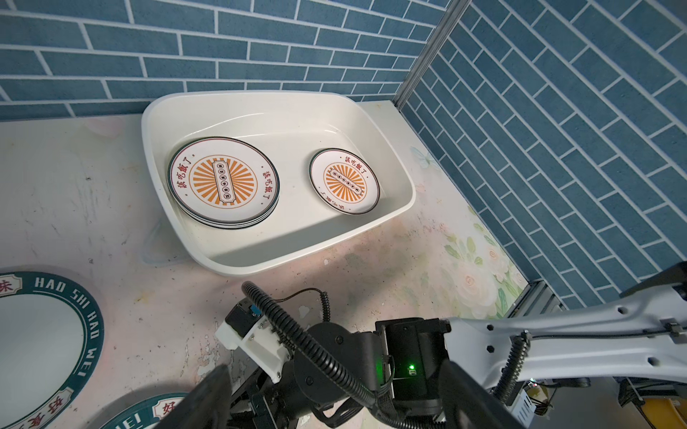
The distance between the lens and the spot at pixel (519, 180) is 694 millimetres.
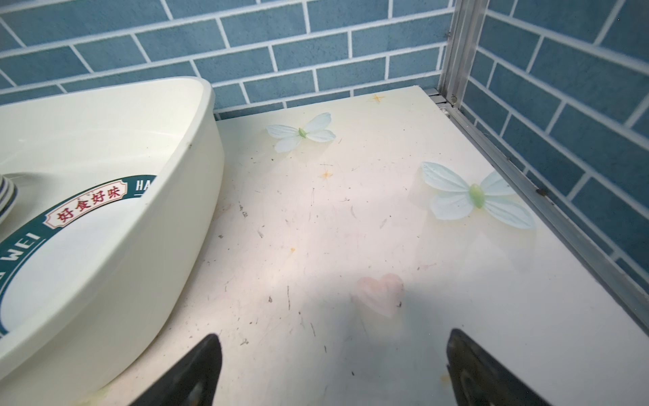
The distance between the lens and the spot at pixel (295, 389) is 145 millimetres.
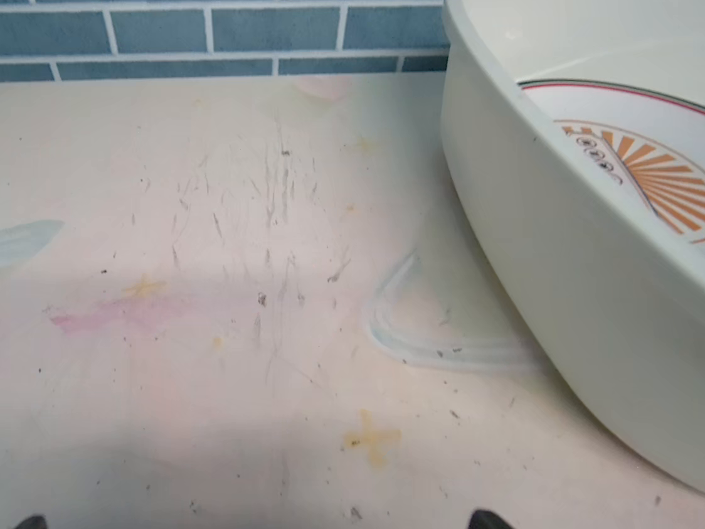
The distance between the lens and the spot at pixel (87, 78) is 379 millimetres.
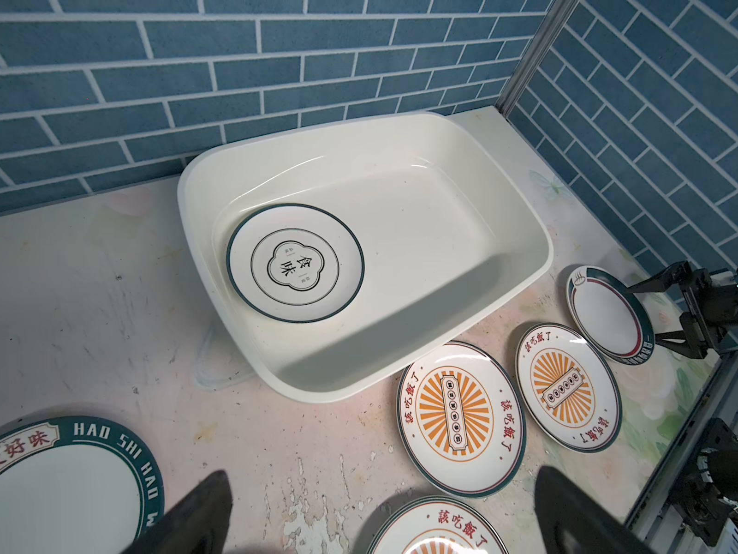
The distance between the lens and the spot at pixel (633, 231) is 696 millimetres.
